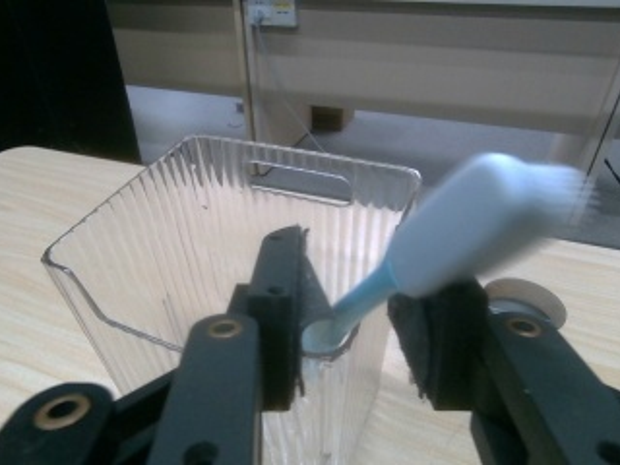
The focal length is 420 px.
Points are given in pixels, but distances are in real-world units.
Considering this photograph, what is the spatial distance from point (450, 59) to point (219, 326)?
1.376 m

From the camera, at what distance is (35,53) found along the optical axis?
110.5 centimetres

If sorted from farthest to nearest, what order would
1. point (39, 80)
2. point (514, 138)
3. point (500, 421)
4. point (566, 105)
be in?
point (514, 138) → point (566, 105) → point (39, 80) → point (500, 421)

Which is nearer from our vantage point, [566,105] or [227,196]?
[227,196]

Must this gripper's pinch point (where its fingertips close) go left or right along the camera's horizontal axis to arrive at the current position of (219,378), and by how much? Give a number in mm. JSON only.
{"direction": "left", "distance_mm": 21}

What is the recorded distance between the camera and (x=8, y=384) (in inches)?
8.70

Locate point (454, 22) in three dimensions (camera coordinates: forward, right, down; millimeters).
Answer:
(1201, 414, -603)

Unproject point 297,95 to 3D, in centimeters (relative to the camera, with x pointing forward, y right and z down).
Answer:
(150.6, -4.5, -48.9)

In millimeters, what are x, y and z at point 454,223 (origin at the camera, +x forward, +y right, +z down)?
(66, 23, -1)

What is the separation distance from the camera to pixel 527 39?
1161 mm

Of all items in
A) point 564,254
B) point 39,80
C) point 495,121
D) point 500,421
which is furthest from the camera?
point 495,121

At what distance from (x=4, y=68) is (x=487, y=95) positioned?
4.478 feet

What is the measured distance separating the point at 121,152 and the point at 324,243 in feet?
3.921

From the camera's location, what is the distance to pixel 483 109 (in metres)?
1.309

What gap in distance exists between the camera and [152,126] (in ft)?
7.313

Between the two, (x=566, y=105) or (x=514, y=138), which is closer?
(x=566, y=105)

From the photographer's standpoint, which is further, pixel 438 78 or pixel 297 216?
pixel 438 78

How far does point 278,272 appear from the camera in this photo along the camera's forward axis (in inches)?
3.24

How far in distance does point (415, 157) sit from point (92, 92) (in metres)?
1.317

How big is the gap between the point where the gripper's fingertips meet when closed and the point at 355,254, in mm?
83

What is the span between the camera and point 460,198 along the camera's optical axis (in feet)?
0.213

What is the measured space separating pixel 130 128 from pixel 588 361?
1210 millimetres

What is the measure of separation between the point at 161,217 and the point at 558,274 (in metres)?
0.261

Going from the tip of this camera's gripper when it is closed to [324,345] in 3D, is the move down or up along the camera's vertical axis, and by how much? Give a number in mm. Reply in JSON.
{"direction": "down", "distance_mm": 18}

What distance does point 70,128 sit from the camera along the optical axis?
1246 millimetres

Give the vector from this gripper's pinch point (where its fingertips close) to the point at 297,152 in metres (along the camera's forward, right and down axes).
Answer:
(0.066, -0.014, -0.040)

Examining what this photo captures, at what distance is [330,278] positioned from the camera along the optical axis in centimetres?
20.7
